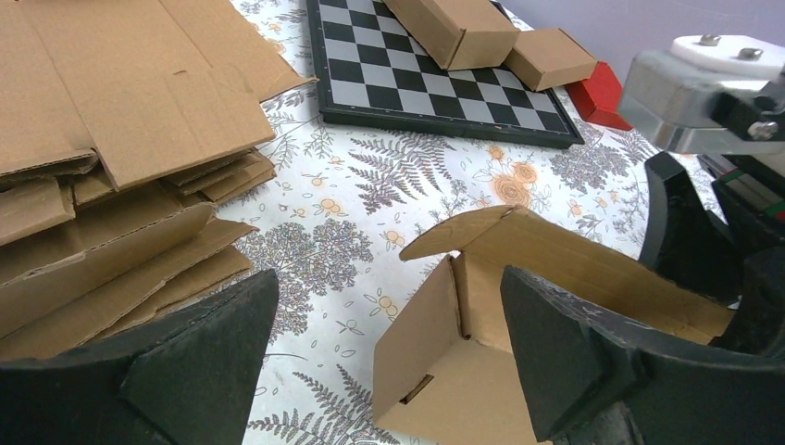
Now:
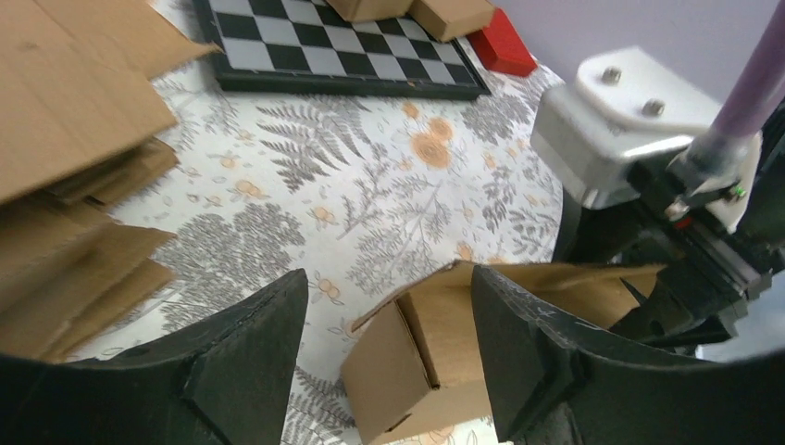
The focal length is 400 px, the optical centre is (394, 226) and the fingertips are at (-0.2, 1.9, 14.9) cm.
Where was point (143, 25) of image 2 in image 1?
[265, 62]
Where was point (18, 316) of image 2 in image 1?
[134, 274]
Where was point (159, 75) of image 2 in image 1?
[271, 102]
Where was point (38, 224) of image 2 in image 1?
[163, 209]
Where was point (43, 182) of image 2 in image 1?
[169, 170]
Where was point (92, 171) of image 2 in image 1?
[206, 171]
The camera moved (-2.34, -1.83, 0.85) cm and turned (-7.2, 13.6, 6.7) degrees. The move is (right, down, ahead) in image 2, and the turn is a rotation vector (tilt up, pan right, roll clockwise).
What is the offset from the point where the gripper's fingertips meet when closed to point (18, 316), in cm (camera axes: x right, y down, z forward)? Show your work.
In image 1: (134, 274)
Lens distortion: small
Without the rotation = (134, 274) rotated by (7.2, -13.6, -6.7) degrees = (-17, 270)
Disparity in y = 270 - 316 = -46 px
Pixels from centre = 270 - 226 = 44 px
Depth = (focal length × move down - pixels from centre × move ahead) / disparity = (400 × (-1.83) - 44 × 0.85) / (-46) = (-732 - 37.4) / (-46) = -769.4 / (-46) = 16.7 cm
Right of the camera ≈ -15.9 cm
Down from the camera ≈ 3.8 cm
From the fingertips = (right, down, depth) - fingertips = (-15.9, 3.8, 16.7) - (-0.2, 1.9, 14.9) = (-15.7, 1.9, 1.8) cm
If I closed now, would that point be between the fingertips? no
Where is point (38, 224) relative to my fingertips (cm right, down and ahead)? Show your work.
In image 1: (163, 209)
Lens distortion: small
Without the rotation = (163, 209) rotated by (7.2, -13.6, -6.7) degrees = (6, 189)
Disparity in y = 189 - 224 = -35 px
Pixels from centre = 189 - 226 = -37 px
Depth = (focal length × move down - pixels from centre × move ahead) / disparity = (400 × (-1.83) - (-37) × 0.85) / (-35) = (-732 - (-31.45)) / (-35) = -700.55 / (-35) = 20.0 cm
Right of the camera ≈ -18.1 cm
Down from the camera ≈ -0.1 cm
From the fingertips = (right, down, depth) - fingertips = (-18.1, -0.1, 20.0) - (-0.2, 1.9, 14.9) = (-17.9, -2.0, 5.1) cm
If I closed now, would that point be between the fingertips? no
